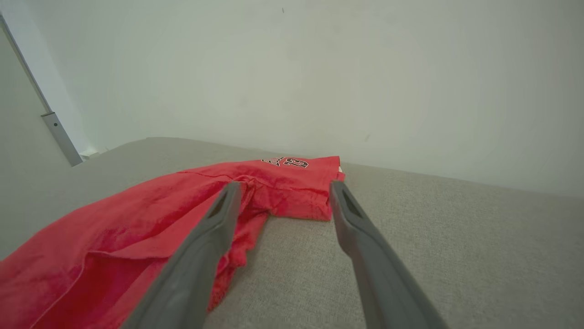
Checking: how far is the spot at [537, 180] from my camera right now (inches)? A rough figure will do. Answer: 16 in.
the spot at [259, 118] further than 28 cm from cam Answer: Yes.
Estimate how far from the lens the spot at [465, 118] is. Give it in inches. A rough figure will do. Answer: 16 in.
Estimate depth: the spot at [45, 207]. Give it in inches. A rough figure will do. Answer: 12 in.
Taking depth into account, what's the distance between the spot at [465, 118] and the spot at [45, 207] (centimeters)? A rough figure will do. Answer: 71 cm.
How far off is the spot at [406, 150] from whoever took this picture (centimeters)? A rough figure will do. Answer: 47 cm.
